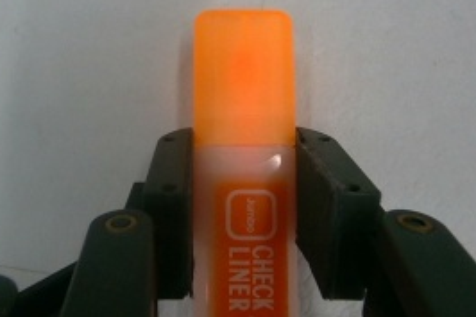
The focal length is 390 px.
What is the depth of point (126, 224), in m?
0.070
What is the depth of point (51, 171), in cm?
11.4
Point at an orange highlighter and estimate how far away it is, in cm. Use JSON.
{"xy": [244, 128], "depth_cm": 8.4}
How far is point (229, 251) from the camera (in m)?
0.080
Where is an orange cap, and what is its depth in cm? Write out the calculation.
Location: (244, 99)
Edge pixels: (244, 11), (244, 144)
Apparent span = 144 − 11 = 133 px
Actual span ≈ 3.0 cm
Depth = focal length × actual span / apparent span = 390 × 3.0 / 133 = 8.8 cm
